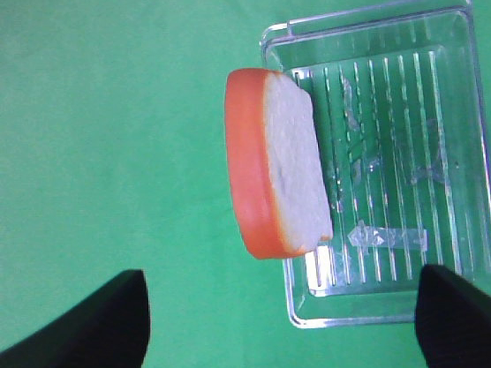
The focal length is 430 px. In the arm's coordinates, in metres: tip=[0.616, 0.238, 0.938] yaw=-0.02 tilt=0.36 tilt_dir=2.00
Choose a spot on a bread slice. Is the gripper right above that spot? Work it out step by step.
Bread slice: pixel (279, 198)
Going straight down, the gripper lands at: (311, 234)
Error right in the picture ≈ -0.012 m
Error up in the picture ≈ 0.022 m
Picture right, in the arm's axes = (cos(yaw), sin(yaw)) = (cos(-0.02), sin(-0.02)) = (1.000, -0.020)
Picture up, in the arm's axes = (-sin(yaw), cos(yaw)) = (0.020, 1.000)
Move = error right * picture right + error up * picture up = -0.012 * (1.000, -0.020) + 0.022 * (0.020, 1.000) = (-0.012, 0.022) m
New position = tip + move = (0.616, 0.238) + (-0.012, 0.022) = (0.604, 0.260) m
Distance to move = sqrt((-0.012)^2 + 0.022^2) = 0.025 m
Lined up (within 0.02 m)? 0.025 >= 0.02, so no
